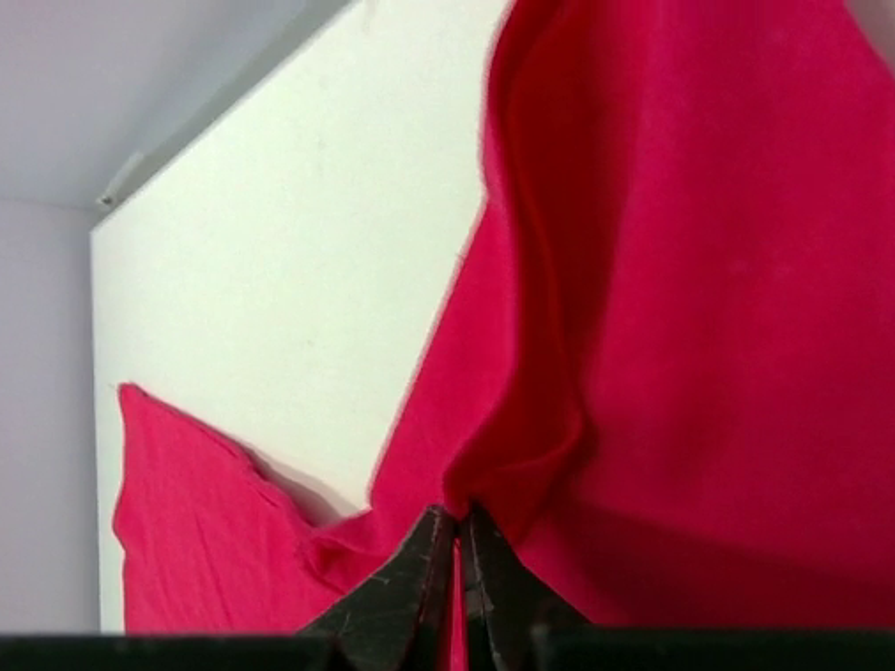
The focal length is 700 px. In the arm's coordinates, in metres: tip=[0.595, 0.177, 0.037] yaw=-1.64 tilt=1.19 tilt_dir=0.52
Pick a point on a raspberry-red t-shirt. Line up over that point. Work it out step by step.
Raspberry-red t-shirt: pixel (727, 354)
Where the gripper would land: (512, 514)
Offset right in the picture ~ 0.051 m
Offset up in the picture ~ 0.032 m
Picture right, in the arm's axes = (cos(yaw), sin(yaw)) = (cos(-1.64), sin(-1.64)) = (-0.069, -0.998)
Picture up, in the arm's axes = (-sin(yaw), cos(yaw)) = (0.998, -0.069)
Move = offset right * picture right + offset up * picture up = 0.051 * (-0.069, -0.998) + 0.032 * (0.998, -0.069) = (0.028, -0.053) m
Goal = tip + move = (0.595, 0.177) + (0.028, -0.053) = (0.623, 0.124) m
Length of the move = sqrt(0.028**2 + (-0.053)**2) = 0.060 m
Lined up before the move (within 0.02 m)? 0.060 >= 0.02, so no
